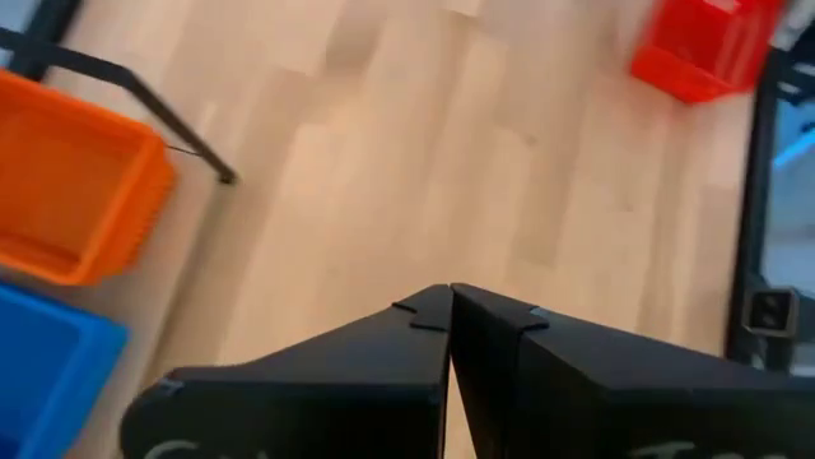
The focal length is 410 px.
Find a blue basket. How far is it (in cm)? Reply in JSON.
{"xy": [60, 343], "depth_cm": 30.5}
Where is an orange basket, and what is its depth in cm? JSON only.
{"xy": [85, 170], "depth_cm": 32.0}
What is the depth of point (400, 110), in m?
0.435
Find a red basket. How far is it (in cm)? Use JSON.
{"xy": [703, 50], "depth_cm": 49.7}
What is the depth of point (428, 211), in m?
0.420
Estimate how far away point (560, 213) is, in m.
0.440
